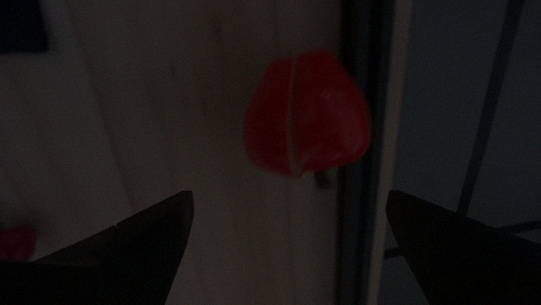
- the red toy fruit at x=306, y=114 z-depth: 0.114m
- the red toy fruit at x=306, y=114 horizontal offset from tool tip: 0.005m right
